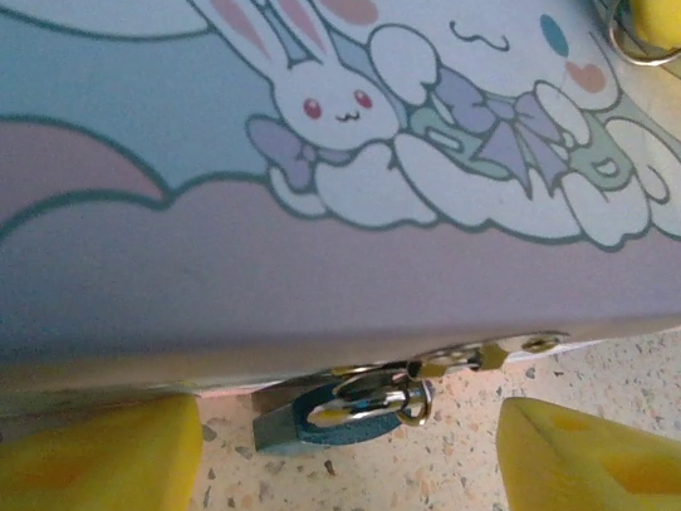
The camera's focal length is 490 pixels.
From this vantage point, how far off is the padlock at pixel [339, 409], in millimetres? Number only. 79
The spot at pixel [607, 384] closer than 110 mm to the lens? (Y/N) N.
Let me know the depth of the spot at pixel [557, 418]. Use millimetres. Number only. 80
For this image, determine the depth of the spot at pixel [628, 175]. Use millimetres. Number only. 70
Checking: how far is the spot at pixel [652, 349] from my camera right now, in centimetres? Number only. 17.9
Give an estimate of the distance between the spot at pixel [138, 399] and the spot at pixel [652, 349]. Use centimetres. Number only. 17.8
